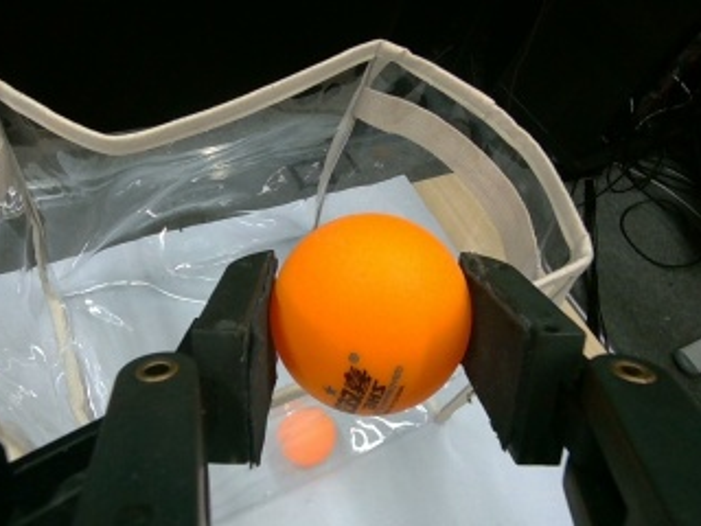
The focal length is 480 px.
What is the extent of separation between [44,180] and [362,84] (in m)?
0.199

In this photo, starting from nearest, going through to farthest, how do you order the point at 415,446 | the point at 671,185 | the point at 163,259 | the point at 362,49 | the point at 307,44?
the point at 362,49, the point at 415,446, the point at 163,259, the point at 307,44, the point at 671,185

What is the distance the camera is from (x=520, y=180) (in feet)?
0.940

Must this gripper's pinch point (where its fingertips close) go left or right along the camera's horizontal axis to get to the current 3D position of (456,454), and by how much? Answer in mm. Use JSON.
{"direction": "right", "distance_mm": 78}

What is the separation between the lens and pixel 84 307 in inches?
14.38

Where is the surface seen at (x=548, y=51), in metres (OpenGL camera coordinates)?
(0.559, 0.598, -1.365)

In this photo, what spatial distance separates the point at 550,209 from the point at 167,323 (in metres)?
0.289

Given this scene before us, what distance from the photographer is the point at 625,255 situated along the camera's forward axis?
57.44 inches

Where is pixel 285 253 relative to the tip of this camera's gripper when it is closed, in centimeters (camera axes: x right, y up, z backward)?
(-6.3, 1.5, -32.3)

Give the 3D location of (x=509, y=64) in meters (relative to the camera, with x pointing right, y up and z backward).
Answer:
(0.459, 0.576, -1.398)

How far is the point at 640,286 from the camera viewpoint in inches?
55.20

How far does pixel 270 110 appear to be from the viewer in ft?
0.885

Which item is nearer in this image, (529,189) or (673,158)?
(529,189)

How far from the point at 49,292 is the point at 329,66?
0.277 metres

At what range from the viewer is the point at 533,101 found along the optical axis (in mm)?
1509

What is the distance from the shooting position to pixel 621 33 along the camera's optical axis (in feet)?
4.153

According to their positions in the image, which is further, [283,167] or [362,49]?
[283,167]

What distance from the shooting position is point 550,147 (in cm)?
156.3

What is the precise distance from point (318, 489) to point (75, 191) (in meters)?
0.256

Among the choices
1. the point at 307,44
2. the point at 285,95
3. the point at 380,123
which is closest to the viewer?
the point at 285,95

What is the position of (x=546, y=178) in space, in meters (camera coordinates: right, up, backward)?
(0.104, 0.045, -0.257)

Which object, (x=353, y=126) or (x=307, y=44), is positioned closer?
(x=353, y=126)

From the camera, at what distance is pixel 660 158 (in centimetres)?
174.7

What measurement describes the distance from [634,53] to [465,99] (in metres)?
1.286

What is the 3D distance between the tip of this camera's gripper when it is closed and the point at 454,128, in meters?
0.218

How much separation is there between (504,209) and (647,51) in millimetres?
1286

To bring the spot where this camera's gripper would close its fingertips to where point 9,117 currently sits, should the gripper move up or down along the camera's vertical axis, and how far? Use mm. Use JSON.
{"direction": "up", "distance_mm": 75}
